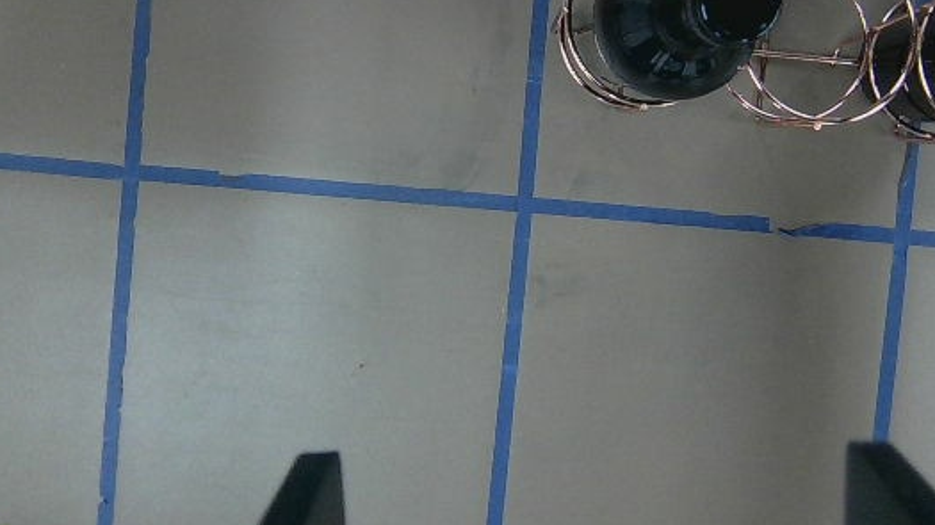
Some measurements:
The horizontal and vertical correction to target the bottle at (684, 9) is 4.0 cm to the right and 9.8 cm up.
The approach depth from the fingertips to the bottle at (684, 9) is about 12.6 cm.
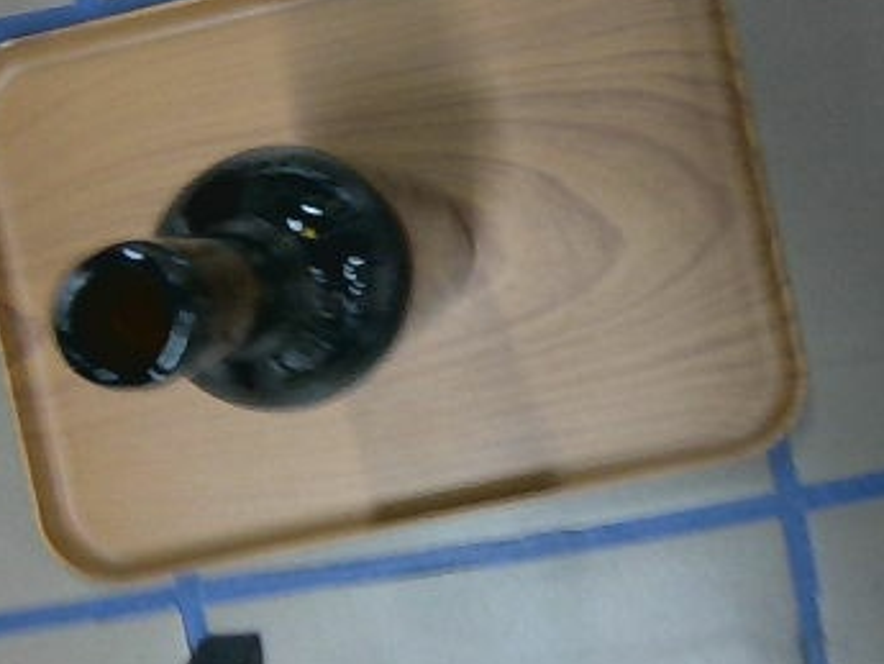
The horizontal and vertical correction to target the tray at (534, 67) is 1.0 cm to the left and 8.9 cm up.
The approach depth from the fingertips to the tray at (534, 67) is about 32.0 cm.
